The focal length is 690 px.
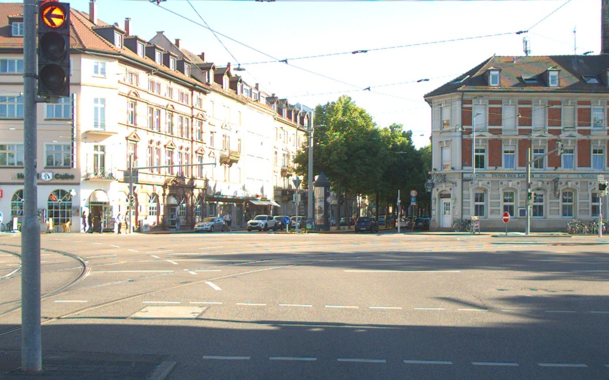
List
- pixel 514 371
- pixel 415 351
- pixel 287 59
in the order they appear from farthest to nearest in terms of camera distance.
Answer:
pixel 287 59 → pixel 415 351 → pixel 514 371

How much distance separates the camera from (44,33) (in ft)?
20.0

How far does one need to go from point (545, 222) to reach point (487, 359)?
53.5 meters

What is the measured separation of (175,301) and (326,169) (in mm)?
60698

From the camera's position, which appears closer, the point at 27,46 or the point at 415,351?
the point at 27,46

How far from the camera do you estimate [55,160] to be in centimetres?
5775

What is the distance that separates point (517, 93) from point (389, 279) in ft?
153

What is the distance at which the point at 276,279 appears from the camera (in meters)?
14.4

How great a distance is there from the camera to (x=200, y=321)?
8.93 meters

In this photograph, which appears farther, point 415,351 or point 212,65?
point 212,65

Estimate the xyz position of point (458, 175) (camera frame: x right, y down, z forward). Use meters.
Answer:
(12.87, -1.12, 57.71)

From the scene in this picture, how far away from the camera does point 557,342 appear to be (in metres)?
8.15

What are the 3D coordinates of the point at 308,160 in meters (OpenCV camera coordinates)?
(0.38, -2.80, 69.94)

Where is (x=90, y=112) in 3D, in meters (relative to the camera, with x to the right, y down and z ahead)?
(-17.77, -6.13, 57.81)

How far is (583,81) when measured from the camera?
59.0 metres

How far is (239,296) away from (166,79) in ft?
195

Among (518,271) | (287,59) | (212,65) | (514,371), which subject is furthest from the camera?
(212,65)

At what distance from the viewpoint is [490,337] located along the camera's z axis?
8419mm

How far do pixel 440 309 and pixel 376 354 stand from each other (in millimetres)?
3516

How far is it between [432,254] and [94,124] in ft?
139

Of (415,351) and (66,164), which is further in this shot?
(66,164)

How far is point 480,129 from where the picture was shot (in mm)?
57608

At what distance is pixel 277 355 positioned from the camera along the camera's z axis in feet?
23.5
